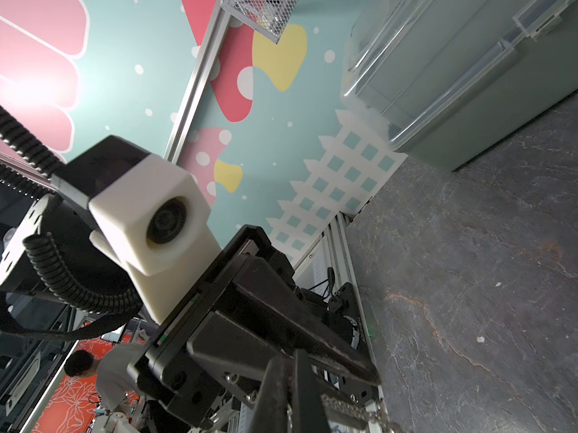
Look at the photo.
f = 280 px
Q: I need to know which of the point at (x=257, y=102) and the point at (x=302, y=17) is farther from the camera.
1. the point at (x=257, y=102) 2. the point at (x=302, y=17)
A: 1. the point at (x=257, y=102)
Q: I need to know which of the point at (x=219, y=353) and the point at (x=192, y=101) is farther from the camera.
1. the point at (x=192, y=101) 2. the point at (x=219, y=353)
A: 1. the point at (x=192, y=101)
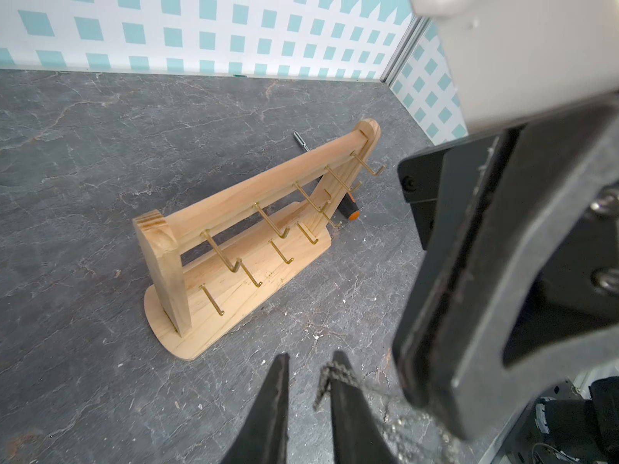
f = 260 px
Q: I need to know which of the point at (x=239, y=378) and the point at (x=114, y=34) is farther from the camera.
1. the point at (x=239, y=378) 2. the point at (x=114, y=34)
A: 2. the point at (x=114, y=34)
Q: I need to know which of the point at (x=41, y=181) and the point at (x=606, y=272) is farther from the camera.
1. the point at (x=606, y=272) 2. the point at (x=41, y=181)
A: 2. the point at (x=41, y=181)
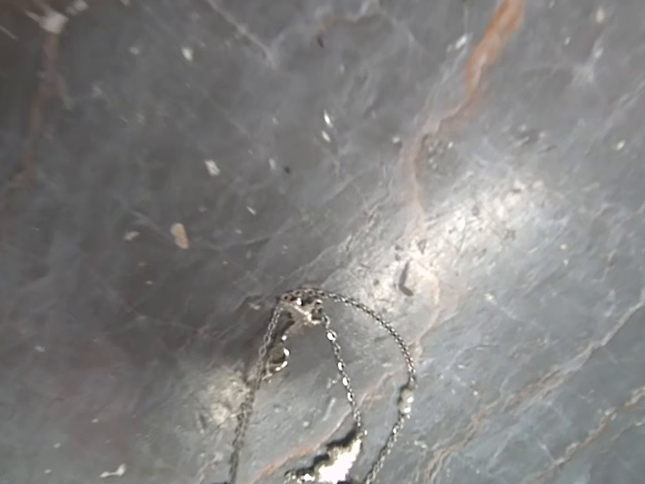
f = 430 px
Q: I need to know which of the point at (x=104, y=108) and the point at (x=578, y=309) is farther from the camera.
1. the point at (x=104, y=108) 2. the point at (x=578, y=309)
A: 2. the point at (x=578, y=309)
